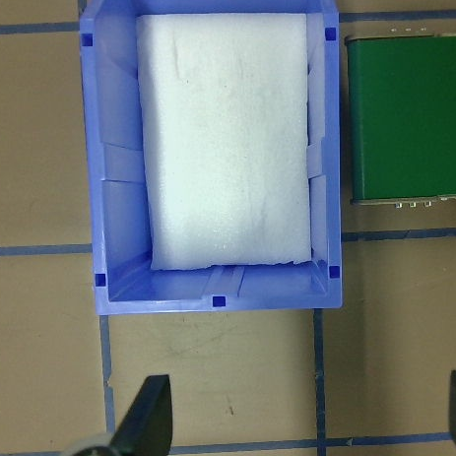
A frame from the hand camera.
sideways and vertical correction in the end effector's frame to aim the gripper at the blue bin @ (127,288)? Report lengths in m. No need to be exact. Left by 0.14 m, then down by 0.03 m
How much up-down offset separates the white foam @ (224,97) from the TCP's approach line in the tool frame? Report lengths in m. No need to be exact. Up by 0.15 m
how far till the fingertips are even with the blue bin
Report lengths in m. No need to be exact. Approx. 0.24 m
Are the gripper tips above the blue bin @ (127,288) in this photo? No
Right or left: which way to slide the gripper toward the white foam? Left
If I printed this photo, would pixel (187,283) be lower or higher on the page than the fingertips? Higher
